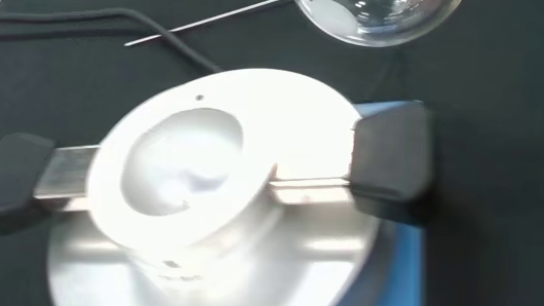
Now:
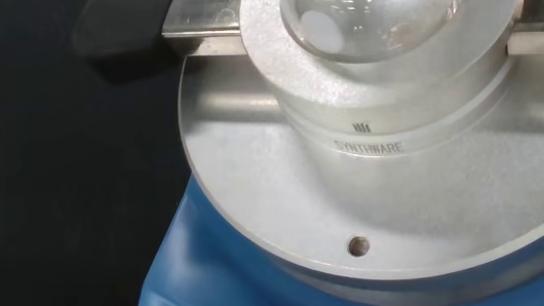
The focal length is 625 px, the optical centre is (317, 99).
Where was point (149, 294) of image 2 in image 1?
out of view
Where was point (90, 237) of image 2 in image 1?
out of view
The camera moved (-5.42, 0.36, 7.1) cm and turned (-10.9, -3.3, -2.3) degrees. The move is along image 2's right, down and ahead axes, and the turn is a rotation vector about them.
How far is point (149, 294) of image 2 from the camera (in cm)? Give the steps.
Same point in image 1: out of view, so can't triangulate
Depth by eye ≈ 21.4 cm
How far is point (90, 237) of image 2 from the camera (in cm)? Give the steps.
Same point in image 1: out of view, so can't triangulate
Depth by eye ≈ 29.9 cm
